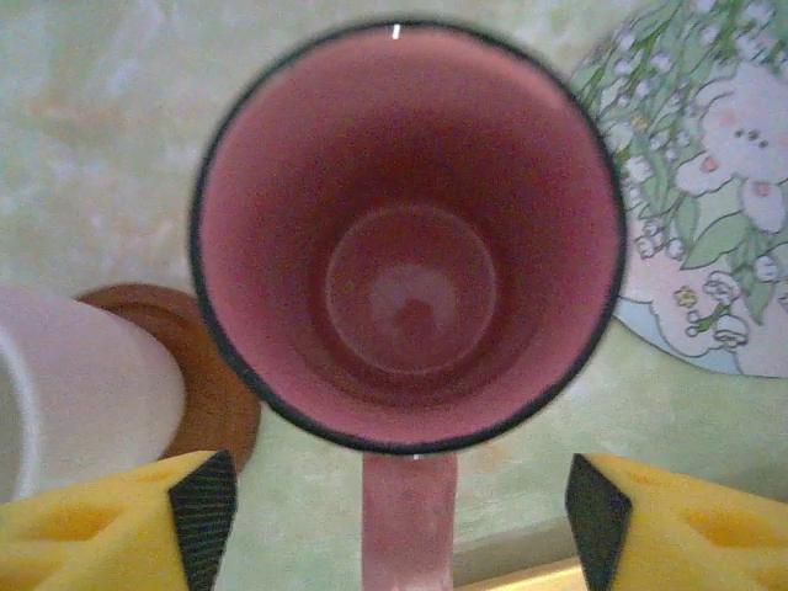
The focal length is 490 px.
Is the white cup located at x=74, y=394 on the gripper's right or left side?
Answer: Left
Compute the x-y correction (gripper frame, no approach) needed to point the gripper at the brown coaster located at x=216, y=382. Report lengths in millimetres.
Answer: 79 mm left, then 60 mm down
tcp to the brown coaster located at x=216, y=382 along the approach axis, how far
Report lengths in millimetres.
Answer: 91 mm
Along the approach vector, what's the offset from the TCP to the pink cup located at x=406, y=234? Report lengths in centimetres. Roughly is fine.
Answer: 12 cm
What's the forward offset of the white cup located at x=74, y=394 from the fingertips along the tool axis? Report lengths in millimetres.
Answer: 24 mm
